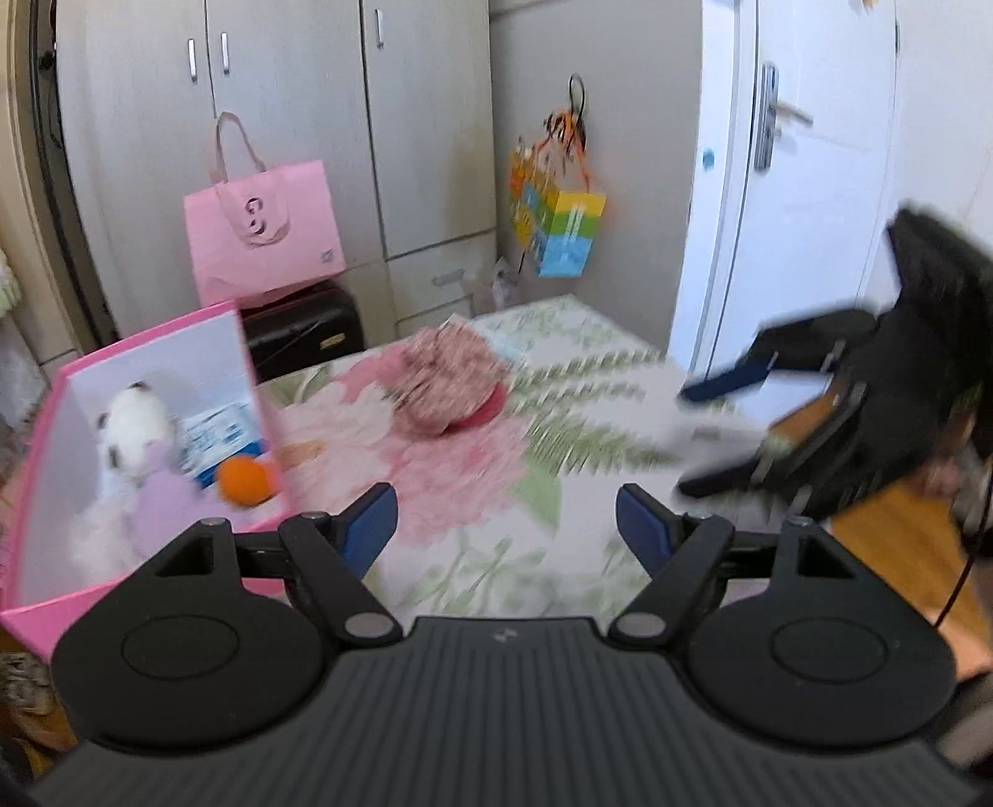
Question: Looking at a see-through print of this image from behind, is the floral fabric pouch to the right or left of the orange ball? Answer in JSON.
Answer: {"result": "left"}

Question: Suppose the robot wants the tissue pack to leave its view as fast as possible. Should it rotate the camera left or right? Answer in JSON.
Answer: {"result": "right"}

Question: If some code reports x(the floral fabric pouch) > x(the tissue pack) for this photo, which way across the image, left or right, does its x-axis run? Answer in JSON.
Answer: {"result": "right"}

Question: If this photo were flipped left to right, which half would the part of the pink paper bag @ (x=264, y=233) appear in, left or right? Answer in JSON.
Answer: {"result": "right"}

